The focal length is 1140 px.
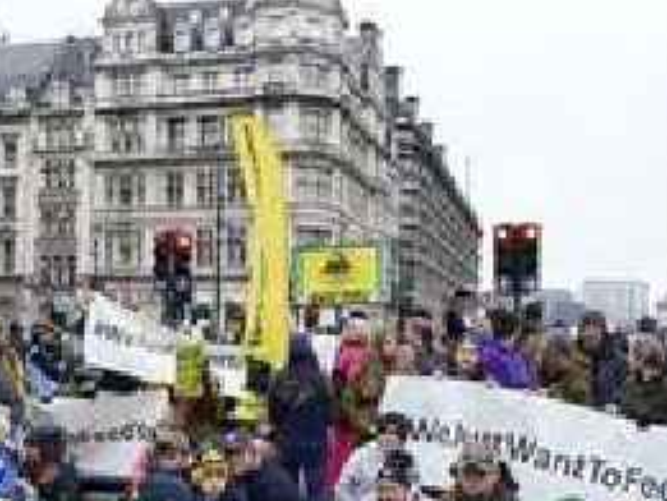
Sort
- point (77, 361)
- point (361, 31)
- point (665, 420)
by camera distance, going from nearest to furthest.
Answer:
point (665, 420) < point (77, 361) < point (361, 31)

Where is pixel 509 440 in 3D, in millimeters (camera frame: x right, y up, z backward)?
(1099, -1188, -7059)

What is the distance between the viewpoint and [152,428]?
9615mm

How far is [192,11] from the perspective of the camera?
67.7 meters

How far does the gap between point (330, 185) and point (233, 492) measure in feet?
190

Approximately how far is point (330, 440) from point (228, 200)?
55.6m

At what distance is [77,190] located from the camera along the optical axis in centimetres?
6921

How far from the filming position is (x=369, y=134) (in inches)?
3006

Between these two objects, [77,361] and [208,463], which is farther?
[77,361]

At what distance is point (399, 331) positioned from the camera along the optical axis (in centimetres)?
1308

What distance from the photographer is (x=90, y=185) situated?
68.6 meters

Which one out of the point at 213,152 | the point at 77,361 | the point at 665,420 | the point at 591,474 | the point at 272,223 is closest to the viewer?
the point at 591,474

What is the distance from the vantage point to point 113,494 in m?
9.54

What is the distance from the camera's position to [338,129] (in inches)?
2579

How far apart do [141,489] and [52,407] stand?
13.7 feet

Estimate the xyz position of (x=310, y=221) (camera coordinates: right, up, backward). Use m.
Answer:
(-1.26, 1.56, -62.89)

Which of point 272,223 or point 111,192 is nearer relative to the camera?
point 272,223

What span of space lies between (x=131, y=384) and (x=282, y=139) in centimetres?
5215

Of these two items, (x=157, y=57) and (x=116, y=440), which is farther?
(x=157, y=57)

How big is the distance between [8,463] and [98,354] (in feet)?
5.07

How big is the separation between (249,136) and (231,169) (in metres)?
51.7

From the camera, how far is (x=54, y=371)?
54.9 feet

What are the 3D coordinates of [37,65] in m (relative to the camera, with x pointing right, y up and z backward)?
(-18.45, 11.45, -72.35)
